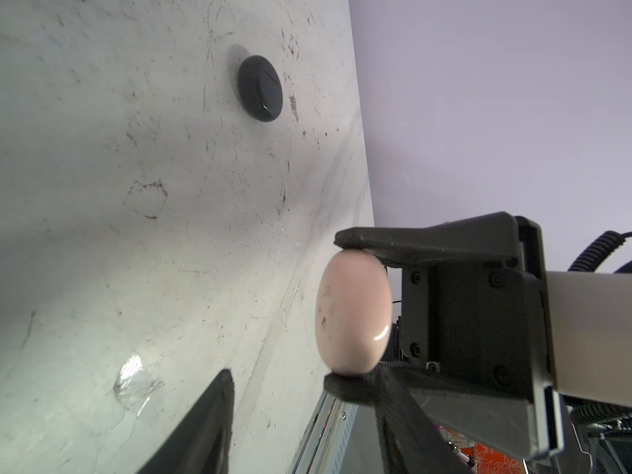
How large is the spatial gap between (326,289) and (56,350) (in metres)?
0.114

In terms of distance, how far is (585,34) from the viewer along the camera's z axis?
0.490m

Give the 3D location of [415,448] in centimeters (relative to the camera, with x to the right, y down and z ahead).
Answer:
(2.4, 4.8, 6.6)

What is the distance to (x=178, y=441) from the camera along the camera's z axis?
64 millimetres

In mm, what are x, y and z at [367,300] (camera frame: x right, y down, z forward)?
(19, 22, 99)

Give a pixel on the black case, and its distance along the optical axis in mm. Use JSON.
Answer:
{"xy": [260, 87], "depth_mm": 217}

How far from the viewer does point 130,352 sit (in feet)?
0.441

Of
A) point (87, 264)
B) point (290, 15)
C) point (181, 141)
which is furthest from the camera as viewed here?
point (290, 15)

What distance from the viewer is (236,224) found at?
21.0 cm

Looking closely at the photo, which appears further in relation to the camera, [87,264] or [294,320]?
[294,320]

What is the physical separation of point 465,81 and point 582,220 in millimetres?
368

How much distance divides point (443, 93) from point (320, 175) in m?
0.417

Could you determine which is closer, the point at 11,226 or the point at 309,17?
the point at 11,226

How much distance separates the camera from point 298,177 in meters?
0.311

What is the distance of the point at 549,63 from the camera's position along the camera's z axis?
0.519m

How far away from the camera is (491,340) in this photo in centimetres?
12.8

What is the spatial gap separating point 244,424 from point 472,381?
16.8 cm

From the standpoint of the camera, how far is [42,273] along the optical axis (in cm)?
10.5
